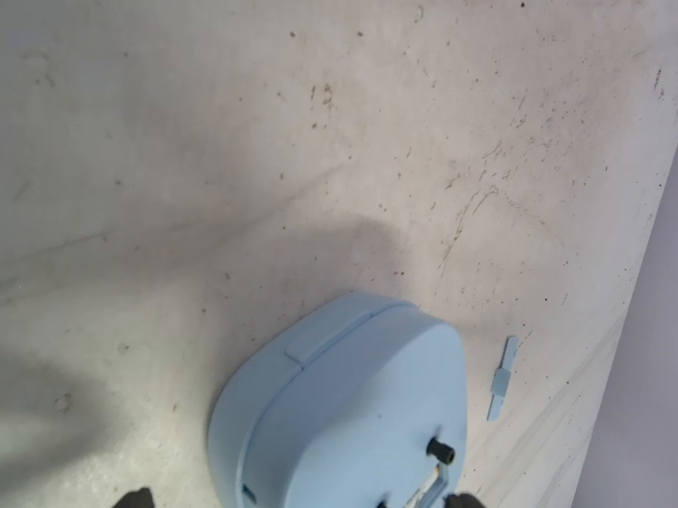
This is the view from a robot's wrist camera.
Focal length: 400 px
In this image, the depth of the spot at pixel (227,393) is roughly 0.118 metres.
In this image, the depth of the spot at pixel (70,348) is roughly 0.089 metres.
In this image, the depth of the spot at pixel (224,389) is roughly 0.120 metres.
